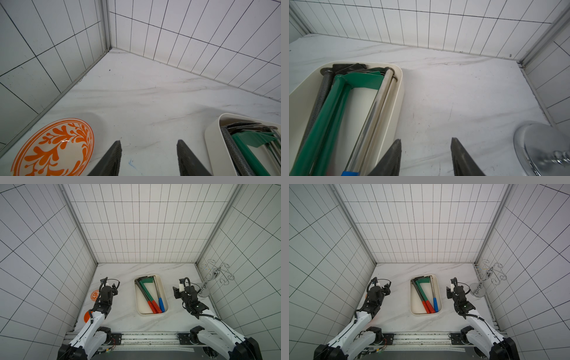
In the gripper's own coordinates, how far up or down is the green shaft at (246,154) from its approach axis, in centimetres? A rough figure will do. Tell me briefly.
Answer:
A correction of 15 centimetres down.
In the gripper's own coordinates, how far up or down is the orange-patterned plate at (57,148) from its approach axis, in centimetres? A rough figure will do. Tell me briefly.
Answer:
A correction of 10 centimetres down.
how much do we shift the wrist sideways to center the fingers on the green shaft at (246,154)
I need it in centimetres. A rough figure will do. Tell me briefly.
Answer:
24 centimetres to the right.
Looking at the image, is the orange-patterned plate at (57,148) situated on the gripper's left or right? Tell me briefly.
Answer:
Left.
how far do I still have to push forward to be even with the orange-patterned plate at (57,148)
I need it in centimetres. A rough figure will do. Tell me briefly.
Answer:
About 7 centimetres, forward only.
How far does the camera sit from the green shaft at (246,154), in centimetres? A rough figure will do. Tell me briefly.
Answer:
Depth: 23 centimetres.
